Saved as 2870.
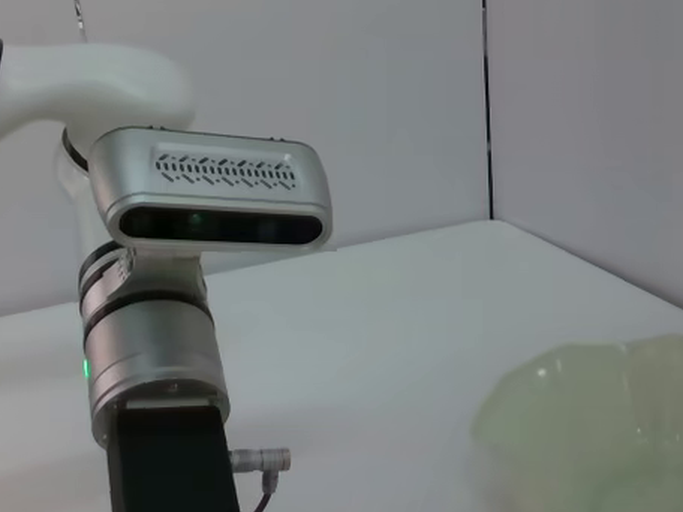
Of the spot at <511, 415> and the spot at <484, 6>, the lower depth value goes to the spot at <511, 415>.
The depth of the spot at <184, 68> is 86.3 cm.
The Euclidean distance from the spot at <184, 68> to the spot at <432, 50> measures 25.6 cm.
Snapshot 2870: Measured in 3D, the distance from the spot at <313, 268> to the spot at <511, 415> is 41.4 cm.
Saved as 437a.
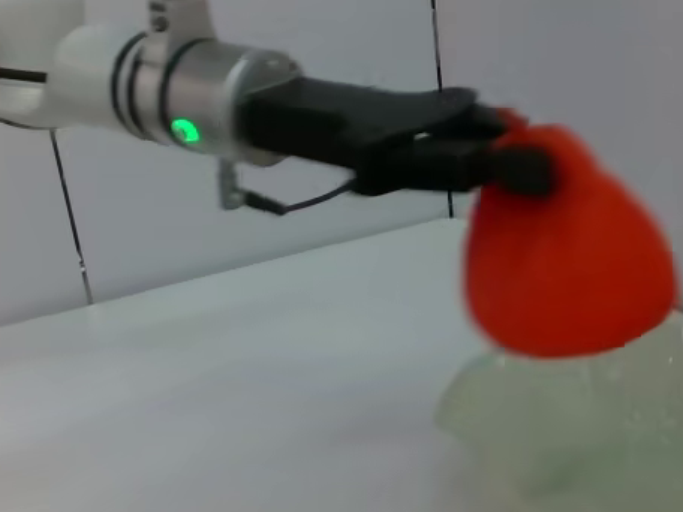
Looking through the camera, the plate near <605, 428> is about 55.9 cm away.
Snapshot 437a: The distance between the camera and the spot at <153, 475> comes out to 58.3 cm.
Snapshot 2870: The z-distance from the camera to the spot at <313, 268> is 91.2 cm.
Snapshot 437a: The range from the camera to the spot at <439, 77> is 97.6 cm.
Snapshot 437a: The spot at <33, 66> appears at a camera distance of 47.1 cm.
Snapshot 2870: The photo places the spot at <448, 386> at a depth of 65.7 cm.
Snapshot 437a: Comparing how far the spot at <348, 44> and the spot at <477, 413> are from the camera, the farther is the spot at <348, 44>.
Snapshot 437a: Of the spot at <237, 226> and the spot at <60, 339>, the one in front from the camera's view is the spot at <60, 339>.
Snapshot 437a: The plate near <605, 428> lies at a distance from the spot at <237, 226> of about 48.8 cm.
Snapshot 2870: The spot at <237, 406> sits 65.5 cm from the camera.
